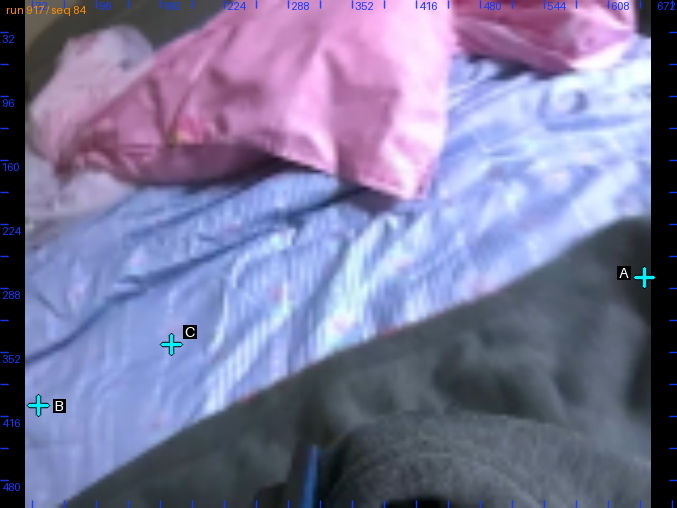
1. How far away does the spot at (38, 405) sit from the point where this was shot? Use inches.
13.2
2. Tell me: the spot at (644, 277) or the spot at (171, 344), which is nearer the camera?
spot at (644, 277)
